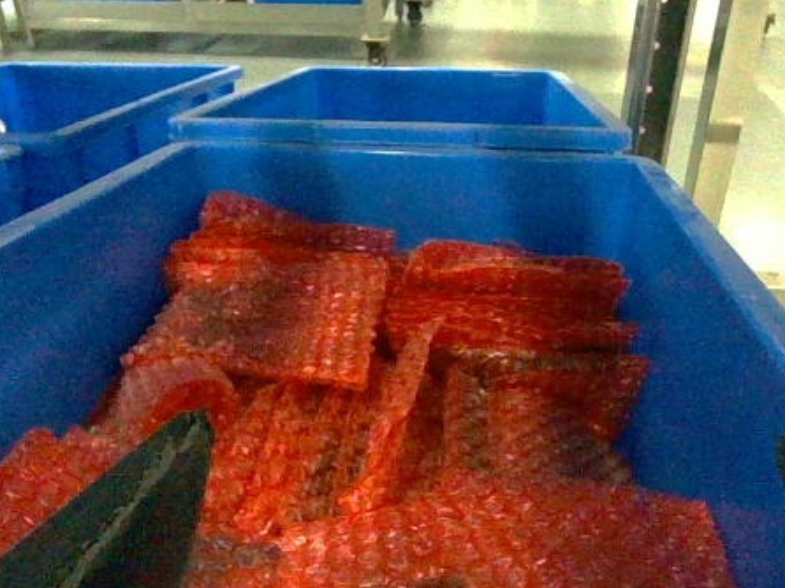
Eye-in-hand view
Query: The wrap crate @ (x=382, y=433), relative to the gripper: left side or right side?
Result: Left
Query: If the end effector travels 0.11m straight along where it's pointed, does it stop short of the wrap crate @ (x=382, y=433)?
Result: Yes
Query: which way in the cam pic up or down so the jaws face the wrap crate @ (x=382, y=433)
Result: Down
